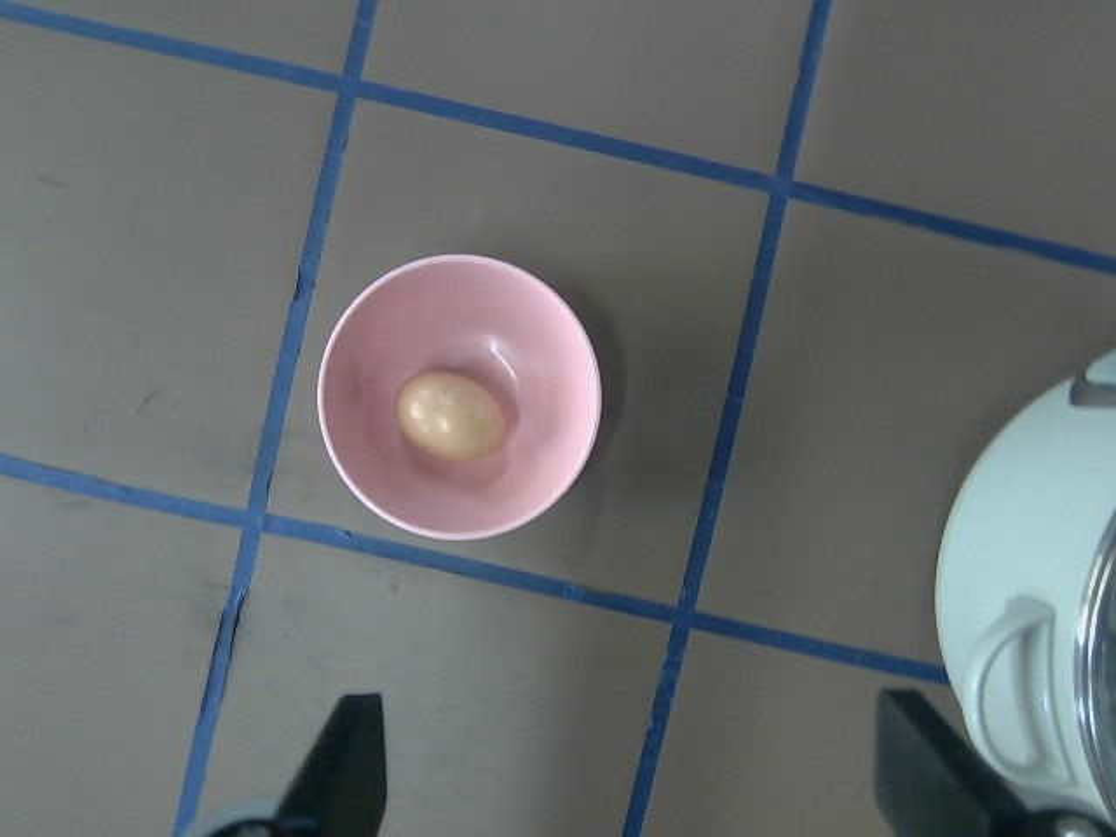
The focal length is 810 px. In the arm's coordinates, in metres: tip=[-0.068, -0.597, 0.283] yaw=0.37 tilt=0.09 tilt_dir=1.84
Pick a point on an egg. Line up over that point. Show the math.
Egg: at (450, 417)
Going straight down, the gripper lands at: (581, 519)
Error right in the image ≈ -0.067 m
Error up in the image ≈ 0.057 m
Image right, in the arm's axes = (cos(yaw), sin(yaw)) = (cos(0.37), sin(0.37)) = (0.932, 0.362)
Image up, in the arm's axes = (-sin(yaw), cos(yaw)) = (-0.362, 0.932)
Move = error right * image right + error up * image up = -0.067 * (0.932, 0.362) + 0.057 * (-0.362, 0.932) = (-0.083, 0.029) m
New position = tip + move = (-0.068, -0.597) + (-0.083, 0.029) = (-0.151, -0.568) m
Length of the move = sqrt((-0.083)^2 + 0.029^2) = 0.088 m
Lined up already (within 0.02 m)? 0.088 >= 0.02, so no
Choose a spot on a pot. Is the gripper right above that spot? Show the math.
Pot: at (1024, 602)
Going straight down, the gripper lands at: (581, 519)
Error right in the image ≈ 0.182 m
Error up in the image ≈ -0.021 m
Image right, in the arm's axes = (cos(yaw), sin(yaw)) = (cos(0.37), sin(0.37)) = (0.932, 0.362)
Image up, in the arm's axes = (-sin(yaw), cos(yaw)) = (-0.362, 0.932)
Move = error right * image right + error up * image up = 0.182 * (0.932, 0.362) + (-0.021) * (-0.362, 0.932) = (0.177, 0.046) m
New position = tip + move = (-0.068, -0.597) + (0.177, 0.046) = (0.109, -0.551) m
Length of the move = sqrt(0.177^2 + 0.046^2) = 0.183 m
Lined up (within 0.02 m)? 0.183 >= 0.02, so no
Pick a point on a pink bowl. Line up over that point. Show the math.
Pink bowl: at (475, 318)
Going straight down, the gripper lands at: (581, 519)
Error right in the image ≈ -0.056 m
Error up in the image ≈ 0.108 m
Image right, in the arm's axes = (cos(yaw), sin(yaw)) = (cos(0.37), sin(0.37)) = (0.932, 0.362)
Image up, in the arm's axes = (-sin(yaw), cos(yaw)) = (-0.362, 0.932)
Move = error right * image right + error up * image up = -0.056 * (0.932, 0.362) + 0.108 * (-0.362, 0.932) = (-0.091, 0.080) m
New position = tip + move = (-0.068, -0.597) + (-0.091, 0.080) = (-0.159, -0.517) m
Length of the move = sqrt((-0.091)^2 + 0.080^2) = 0.121 m
Lined up already (within 0.02 m)? 0.121 >= 0.02, so no
